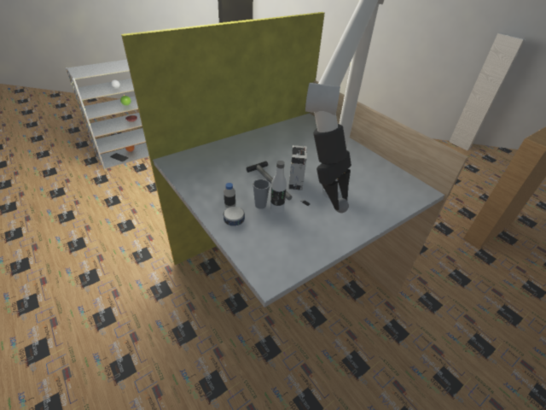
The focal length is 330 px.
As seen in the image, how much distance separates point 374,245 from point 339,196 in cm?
72.5

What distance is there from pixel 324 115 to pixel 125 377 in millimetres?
1604

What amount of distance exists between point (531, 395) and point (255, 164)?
5.881 feet

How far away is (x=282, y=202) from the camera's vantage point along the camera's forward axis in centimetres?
136.0

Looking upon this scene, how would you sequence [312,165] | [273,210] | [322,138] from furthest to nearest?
[312,165] → [273,210] → [322,138]

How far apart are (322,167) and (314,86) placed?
0.608 ft

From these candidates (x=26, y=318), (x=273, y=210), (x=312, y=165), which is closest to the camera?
(x=273, y=210)

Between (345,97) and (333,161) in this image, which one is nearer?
(333,161)

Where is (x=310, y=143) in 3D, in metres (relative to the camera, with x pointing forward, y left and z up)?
(1.825, -0.208, 0.334)

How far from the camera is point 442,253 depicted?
235.8cm

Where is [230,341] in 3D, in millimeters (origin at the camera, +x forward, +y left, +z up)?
(1799, 228, -735)

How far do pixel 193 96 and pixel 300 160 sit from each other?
0.614 metres

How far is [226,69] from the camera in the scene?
1.600 metres

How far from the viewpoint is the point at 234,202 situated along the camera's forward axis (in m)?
1.383

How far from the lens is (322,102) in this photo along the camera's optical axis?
0.736m

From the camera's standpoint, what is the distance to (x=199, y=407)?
5.086 ft

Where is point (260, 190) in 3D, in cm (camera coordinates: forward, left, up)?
(132.6, 4.9, 5.6)

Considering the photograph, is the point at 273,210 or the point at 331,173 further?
the point at 273,210

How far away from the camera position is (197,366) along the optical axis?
1.689 metres

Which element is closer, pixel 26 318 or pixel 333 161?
pixel 333 161

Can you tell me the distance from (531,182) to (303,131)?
152.6cm

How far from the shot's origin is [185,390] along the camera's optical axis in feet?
5.257

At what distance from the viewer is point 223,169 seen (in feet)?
5.262
